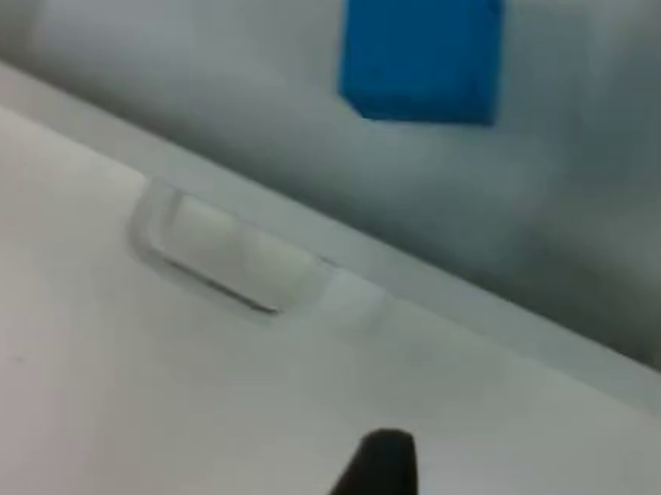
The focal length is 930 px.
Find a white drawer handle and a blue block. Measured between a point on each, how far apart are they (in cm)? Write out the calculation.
White drawer handle: at (185, 239), depth: about 34.6 cm
Blue block: at (423, 0), depth: about 29.7 cm
Gap in the image plane: about 11.7 cm
Depth gap = 34.6 - 29.7 = 4.9 cm
Distance = sqrt(gap in the image plane^2 + depth gap^2) = sqrt(11.7^2 + 4.9^2) = 12.7 cm
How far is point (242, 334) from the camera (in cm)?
33.9
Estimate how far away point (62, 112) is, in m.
0.34
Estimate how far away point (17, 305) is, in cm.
34.2
